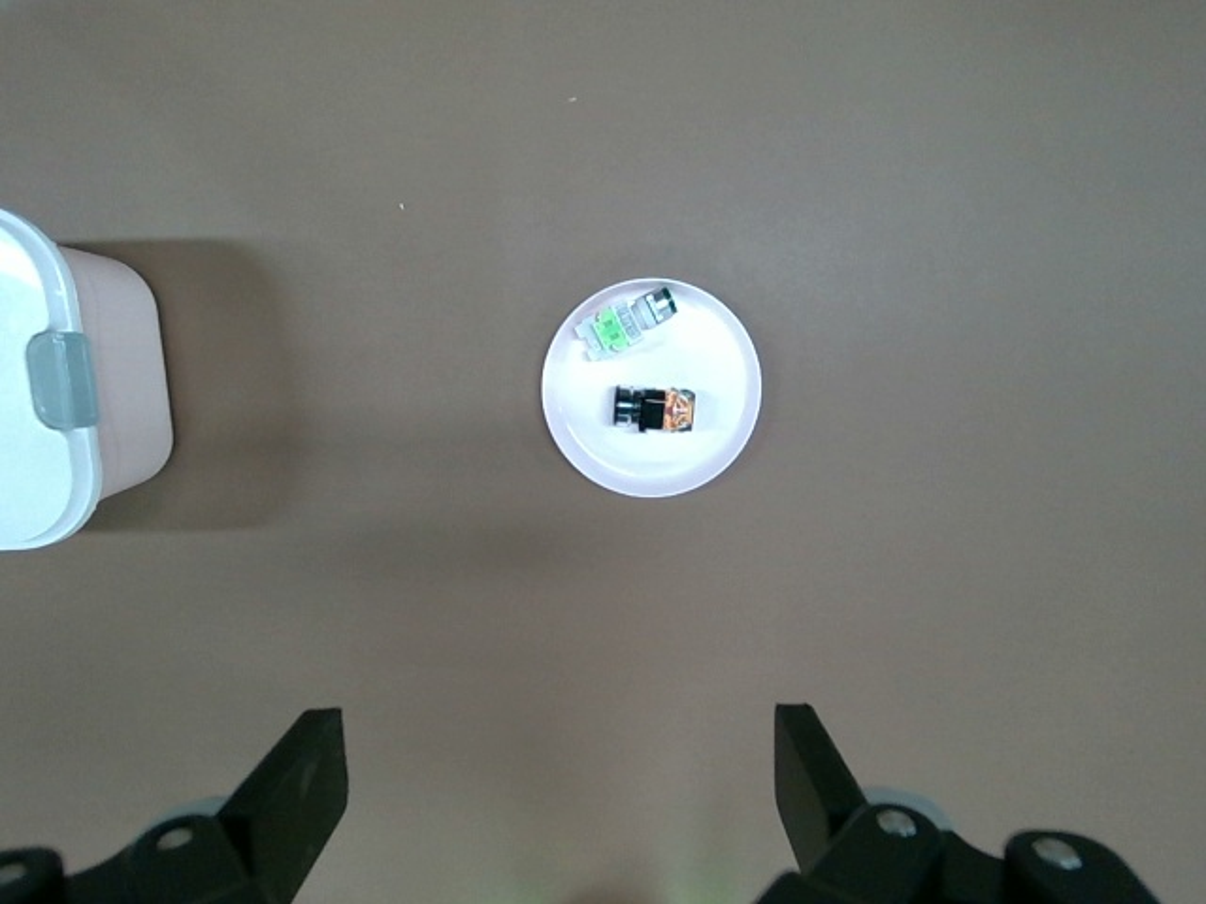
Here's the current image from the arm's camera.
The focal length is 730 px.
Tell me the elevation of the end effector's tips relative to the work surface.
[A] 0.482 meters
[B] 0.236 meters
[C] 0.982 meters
A
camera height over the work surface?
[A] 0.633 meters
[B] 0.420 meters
A
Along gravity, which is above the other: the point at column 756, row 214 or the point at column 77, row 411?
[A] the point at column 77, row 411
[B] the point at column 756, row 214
A
